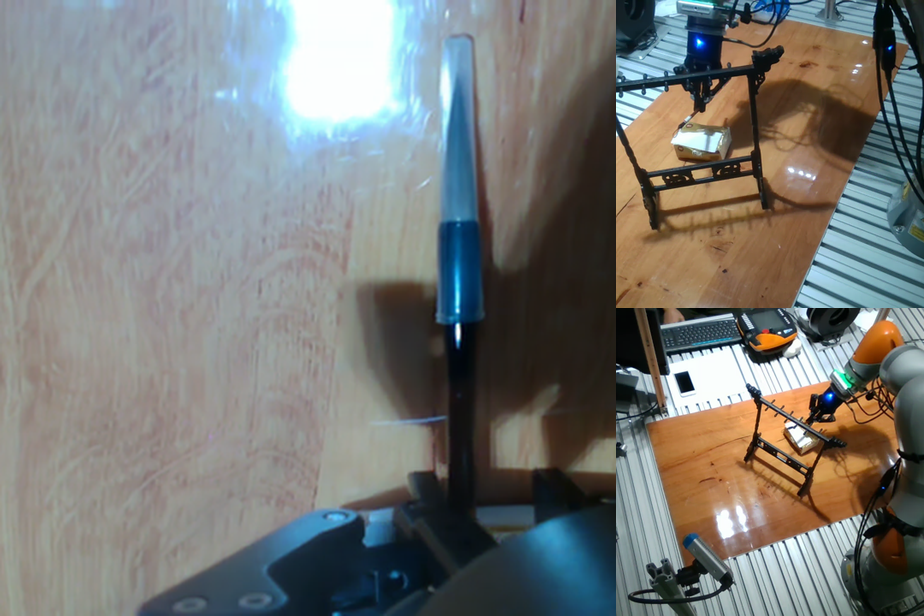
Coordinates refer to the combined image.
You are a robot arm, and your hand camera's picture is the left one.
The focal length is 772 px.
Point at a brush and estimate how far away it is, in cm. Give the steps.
Location: (459, 272)
Edge pixels: (436, 273), (481, 273)
Span in pixels = 481 − 436 = 45 px
Actual span ≈ 1.1 cm
Distance from the camera = focal length × actual span / span in pixels = 772 × 1.1 / 45 = 18.9 cm
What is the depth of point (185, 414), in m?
0.249
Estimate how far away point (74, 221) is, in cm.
22.6
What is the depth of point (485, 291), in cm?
22.0
